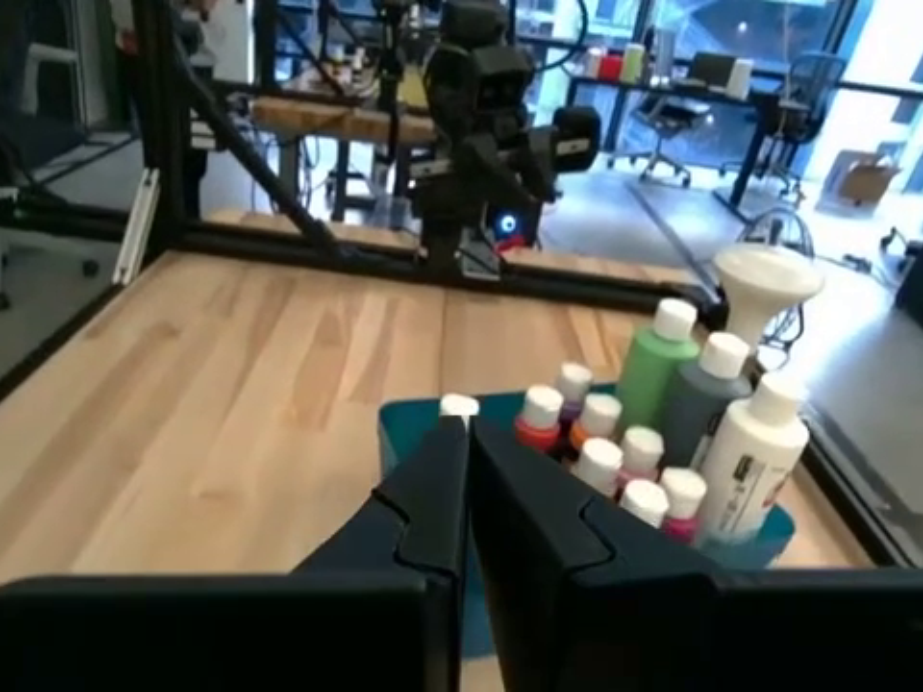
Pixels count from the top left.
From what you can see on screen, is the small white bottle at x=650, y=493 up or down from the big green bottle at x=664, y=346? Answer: down
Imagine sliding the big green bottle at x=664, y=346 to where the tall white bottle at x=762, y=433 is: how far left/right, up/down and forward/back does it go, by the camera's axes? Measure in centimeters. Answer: right by 2.9, down by 5.3, back by 8.0
